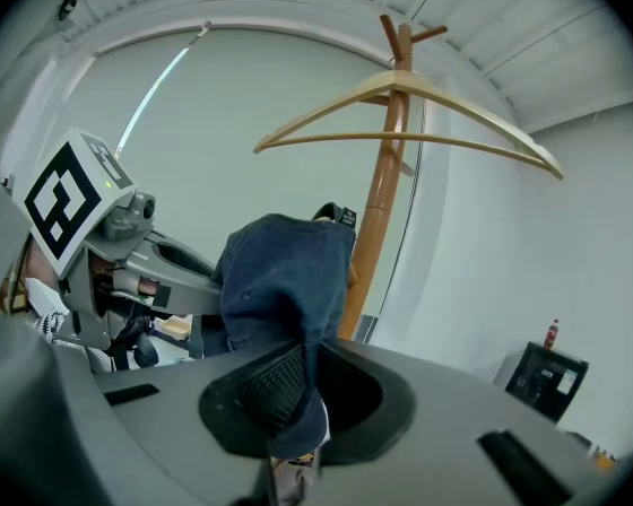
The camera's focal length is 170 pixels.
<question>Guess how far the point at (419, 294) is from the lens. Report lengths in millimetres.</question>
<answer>About 686 millimetres from the camera.</answer>
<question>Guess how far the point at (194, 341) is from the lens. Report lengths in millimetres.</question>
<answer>About 734 millimetres from the camera.</answer>
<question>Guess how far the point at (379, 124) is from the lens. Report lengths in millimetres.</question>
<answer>About 839 millimetres from the camera.</answer>
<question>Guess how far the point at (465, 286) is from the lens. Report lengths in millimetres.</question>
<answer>About 675 millimetres from the camera.</answer>
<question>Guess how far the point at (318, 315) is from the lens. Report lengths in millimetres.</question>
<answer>About 100 millimetres from the camera.</answer>
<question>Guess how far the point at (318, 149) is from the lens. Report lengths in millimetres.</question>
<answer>About 784 millimetres from the camera.</answer>
